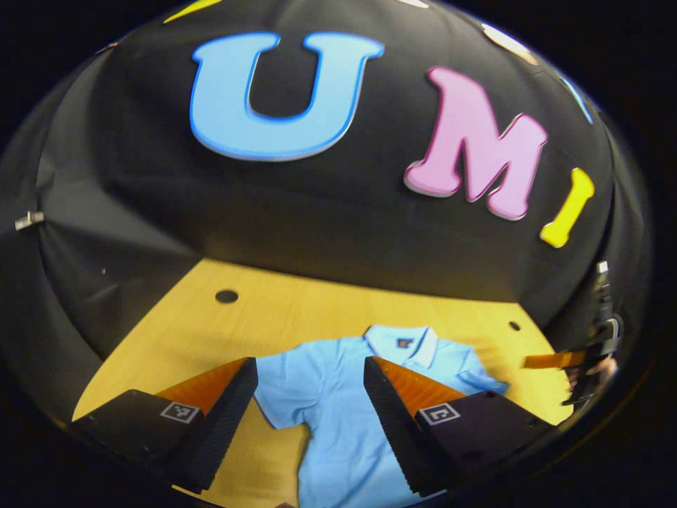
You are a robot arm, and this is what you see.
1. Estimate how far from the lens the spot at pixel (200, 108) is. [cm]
Close to 25.6 cm.
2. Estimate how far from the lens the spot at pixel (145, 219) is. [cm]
Close to 39.6 cm.
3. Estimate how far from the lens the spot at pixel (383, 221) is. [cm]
Close to 43.7 cm.
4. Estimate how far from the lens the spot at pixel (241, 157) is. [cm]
Close to 33.0 cm.
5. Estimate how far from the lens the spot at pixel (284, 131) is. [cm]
Close to 30.5 cm.
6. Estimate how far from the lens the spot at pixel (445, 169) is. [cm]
Close to 35.4 cm.
